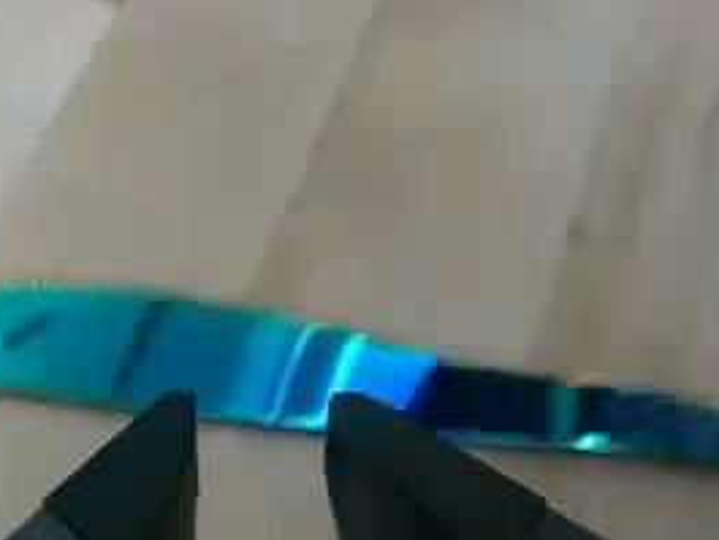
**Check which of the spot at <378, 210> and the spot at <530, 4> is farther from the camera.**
The spot at <530, 4> sits farther back.

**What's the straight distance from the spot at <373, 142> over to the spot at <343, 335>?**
roughly 3.8 cm

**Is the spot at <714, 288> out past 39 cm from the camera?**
no

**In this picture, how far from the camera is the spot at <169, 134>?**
That's 15.7 cm.

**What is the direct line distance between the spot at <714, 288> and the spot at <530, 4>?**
Best guess: 6.5 cm.

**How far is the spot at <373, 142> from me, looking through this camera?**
About 16.2 cm from the camera.

